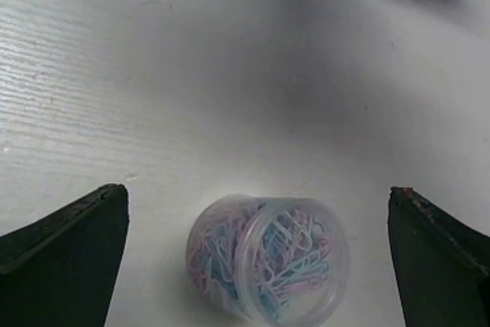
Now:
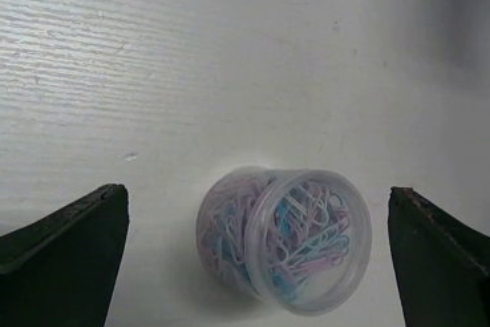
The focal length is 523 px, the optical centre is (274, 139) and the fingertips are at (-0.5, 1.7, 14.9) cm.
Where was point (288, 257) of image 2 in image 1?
[273, 278]
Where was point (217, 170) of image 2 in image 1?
[208, 196]
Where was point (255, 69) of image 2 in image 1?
[249, 105]
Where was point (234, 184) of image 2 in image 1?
[225, 208]
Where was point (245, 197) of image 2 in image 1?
[235, 220]
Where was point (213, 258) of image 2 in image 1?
[201, 278]
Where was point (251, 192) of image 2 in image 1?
[242, 216]
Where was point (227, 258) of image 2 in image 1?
[216, 277]
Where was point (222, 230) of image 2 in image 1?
[212, 251]
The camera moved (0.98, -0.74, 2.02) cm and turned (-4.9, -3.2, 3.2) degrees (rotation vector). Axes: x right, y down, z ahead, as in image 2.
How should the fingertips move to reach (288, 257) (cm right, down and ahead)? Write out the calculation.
Match in image 1: (273, 278)
Lens distortion: small
Corrected for the turn = (273, 278) rotated by (4.9, 3.2, -3.2) degrees = (308, 230)
Disparity in y = 230 - 257 = -27 px
Pixels from centre = 230 - 139 = 91 px
Depth = (focal length * move down - pixels from centre * move ahead) / disparity = (523 * (-0.74) - 91 * 2.02) / (-27) = (-387.02 - 183.82) / (-27) = -570.84 / (-27) = 21.1 cm
Right of the camera = (x - centre x) * depth / focal length = (288 - 274) * 21.1 / 523 = 0.6 cm
Down from the camera = (y - centre y) * depth / focal length = (257 - 139) * 21.1 / 523 = 4.8 cm
Offset = (right, down, depth) - fingertips = (0.6, 4.8, 21.1) - (-0.5, 1.7, 14.9) = (1.1, 3.1, 6.2) cm
Between the fingers? no
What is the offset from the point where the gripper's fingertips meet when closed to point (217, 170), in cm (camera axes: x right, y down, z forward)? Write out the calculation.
Match in image 1: (208, 196)
Lens distortion: small
Corrected for the turn = (208, 196) rotated by (4.9, 3.2, -3.2) degrees = (240, 154)
Disparity in x = 240 - 217 = 23 px
Pixels from centre = 240 - 274 = -34 px
Depth = (focal length * move right - pixels from centre * move ahead) / disparity = (523 * 0.98 - (-34) * 2.02) / 23 = (512.54 - (-68.68)) / 23 = 581.22 / 23 = 25.3 cm
Right of the camera = (x - centre x) * depth / focal length = (217 - 274) * 25.3 / 523 = -2.8 cm
Down from the camera = (y - centre y) * depth / focal length = (170 - 139) * 25.3 / 523 = 1.5 cm
Offset = (right, down, depth) - fingertips = (-2.8, 1.5, 25.3) - (-0.5, 1.7, 14.9) = (-2.3, -0.2, 10.4) cm
Between the fingers? no
